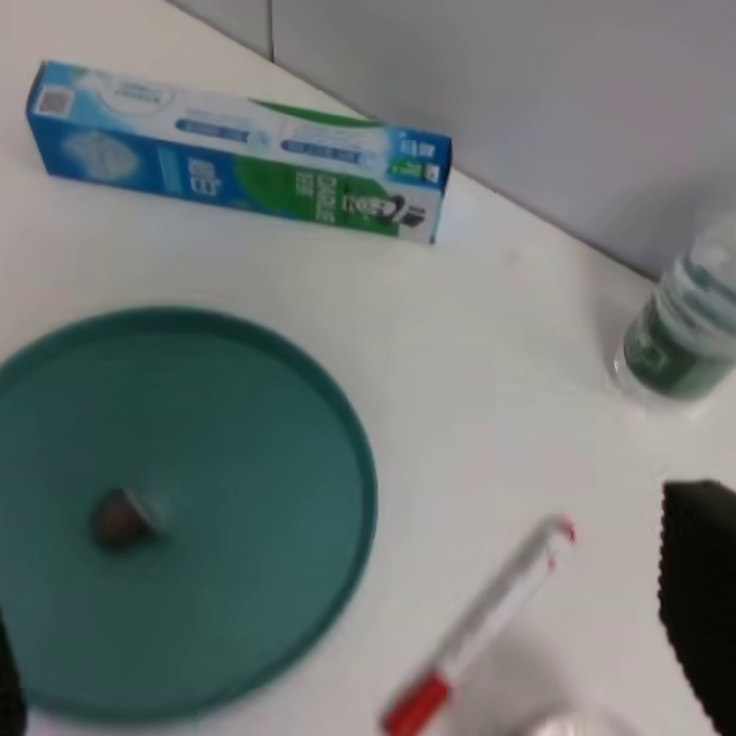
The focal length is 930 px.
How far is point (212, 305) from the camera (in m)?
0.529
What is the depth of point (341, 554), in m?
0.458
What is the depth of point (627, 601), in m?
0.477
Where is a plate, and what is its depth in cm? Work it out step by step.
Position in the image: (249, 459)
Endpoints: (5, 365), (298, 657)
Span in the image = √((298 − 5)² + (657 − 365)²) = 414 px
True span ≈ 20.4 cm
Depth = focal length × true span ÷ span in the image = 930 × 20.4 ÷ 414 = 45.8 cm
